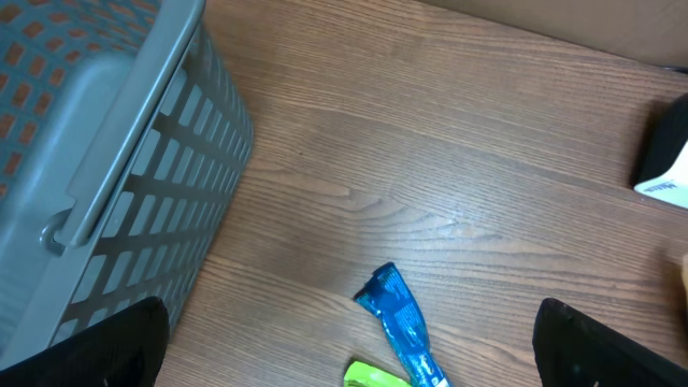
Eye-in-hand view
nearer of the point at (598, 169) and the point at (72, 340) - the point at (72, 340)
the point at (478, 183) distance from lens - 41.8 centimetres
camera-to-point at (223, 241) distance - 42.0 centimetres
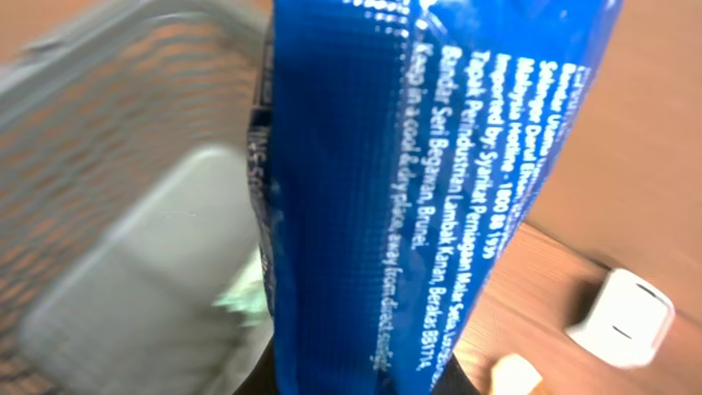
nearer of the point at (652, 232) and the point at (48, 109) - the point at (48, 109)
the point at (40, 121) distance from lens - 32.0 centimetres
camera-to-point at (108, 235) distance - 46.6 centimetres
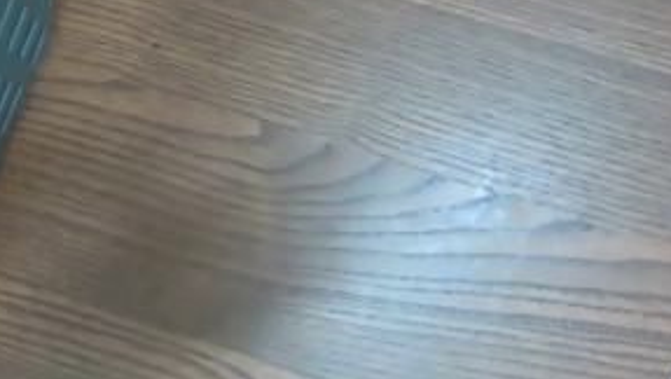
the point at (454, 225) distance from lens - 42.7 centimetres
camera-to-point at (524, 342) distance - 42.8 centimetres
